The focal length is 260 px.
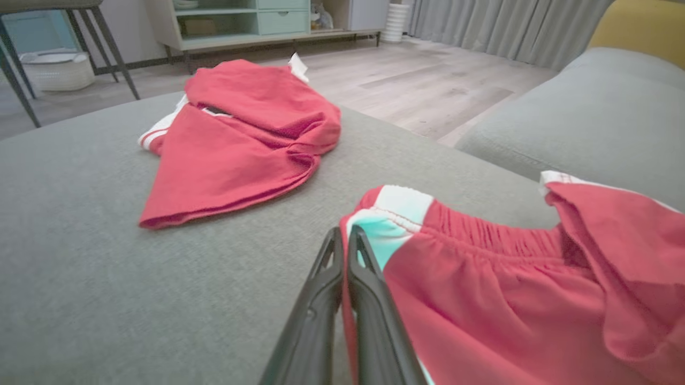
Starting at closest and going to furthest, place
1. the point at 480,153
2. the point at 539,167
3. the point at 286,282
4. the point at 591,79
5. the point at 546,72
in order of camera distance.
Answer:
the point at 286,282 < the point at 539,167 < the point at 480,153 < the point at 591,79 < the point at 546,72

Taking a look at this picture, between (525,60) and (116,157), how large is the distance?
3.60 metres

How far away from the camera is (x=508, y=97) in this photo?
171.7 centimetres

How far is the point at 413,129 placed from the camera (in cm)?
123.9

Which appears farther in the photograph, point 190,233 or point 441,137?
point 441,137

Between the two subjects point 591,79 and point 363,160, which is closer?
point 363,160

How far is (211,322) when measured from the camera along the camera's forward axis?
137mm

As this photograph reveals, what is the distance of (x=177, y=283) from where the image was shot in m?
0.15

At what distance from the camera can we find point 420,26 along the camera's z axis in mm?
3214

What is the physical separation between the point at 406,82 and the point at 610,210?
1936mm

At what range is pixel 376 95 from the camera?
5.109 feet

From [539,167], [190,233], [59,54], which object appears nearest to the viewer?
[190,233]

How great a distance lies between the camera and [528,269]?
12.0 centimetres

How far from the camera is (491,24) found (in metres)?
2.75

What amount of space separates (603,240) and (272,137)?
25.6cm

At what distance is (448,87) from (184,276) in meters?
2.03

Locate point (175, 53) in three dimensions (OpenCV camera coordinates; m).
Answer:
(-1.155, -1.105, 1.775)

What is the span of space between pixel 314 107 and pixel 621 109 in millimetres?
639

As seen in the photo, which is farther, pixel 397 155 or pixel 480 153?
pixel 480 153

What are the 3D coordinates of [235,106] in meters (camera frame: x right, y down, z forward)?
(-0.111, -0.112, 0.273)

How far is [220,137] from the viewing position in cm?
24.7

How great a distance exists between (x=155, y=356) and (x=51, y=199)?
19.0 centimetres

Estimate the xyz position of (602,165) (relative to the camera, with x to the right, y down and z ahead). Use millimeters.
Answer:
(380, -71, 371)
